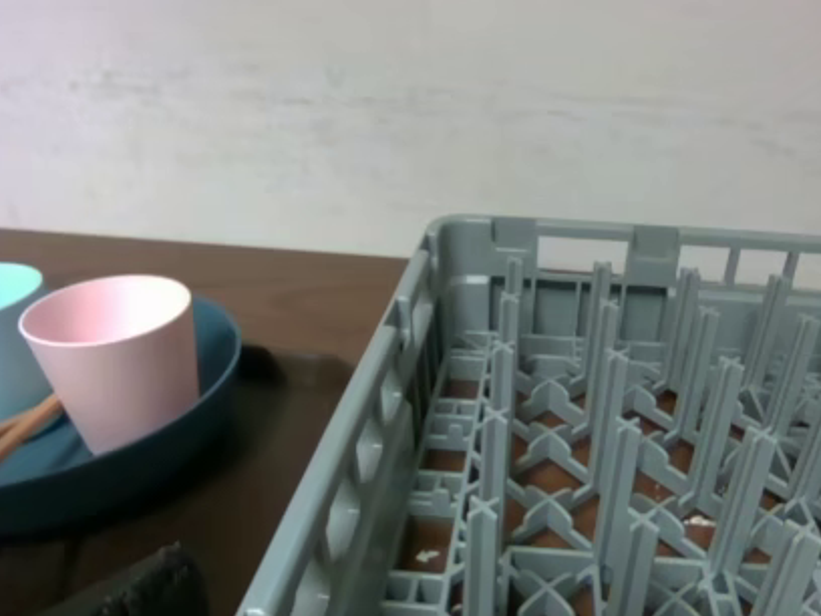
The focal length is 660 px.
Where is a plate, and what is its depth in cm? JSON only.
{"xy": [57, 484], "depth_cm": 28.3}
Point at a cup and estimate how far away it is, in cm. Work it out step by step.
Position in the image: (137, 389)
Edges: (53, 386), (192, 317)
Span in pixels = sqrt((192 - 53)**2 + (386 - 317)**2) = 155 px
True span ~ 7.2 cm
Distance from the camera = focal length * true span / span in pixels = 660 * 7.2 / 155 = 30.7 cm
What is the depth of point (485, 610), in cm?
23.6
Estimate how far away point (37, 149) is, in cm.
61.0
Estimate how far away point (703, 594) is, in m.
0.281
